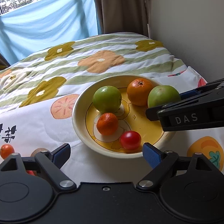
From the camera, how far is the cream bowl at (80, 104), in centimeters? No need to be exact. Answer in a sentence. Looking through the camera, the cream bowl at (80, 104) is about 27 centimeters away.
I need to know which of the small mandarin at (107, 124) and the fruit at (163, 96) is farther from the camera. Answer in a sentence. Comparing how far the small mandarin at (107, 124) and the fruit at (163, 96) are from the camera, the farther is the small mandarin.
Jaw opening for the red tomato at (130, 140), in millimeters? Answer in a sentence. To grasp the red tomato at (130, 140), the gripper must open about 35 millimeters.
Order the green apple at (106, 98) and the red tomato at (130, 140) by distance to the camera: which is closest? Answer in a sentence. Of the red tomato at (130, 140) and the green apple at (106, 98), the one nearer the lens is the red tomato.
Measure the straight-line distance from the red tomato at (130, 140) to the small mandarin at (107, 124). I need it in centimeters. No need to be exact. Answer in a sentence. The distance of the red tomato at (130, 140) from the small mandarin at (107, 124) is about 5 centimeters.
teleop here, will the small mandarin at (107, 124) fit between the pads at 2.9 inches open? Yes.
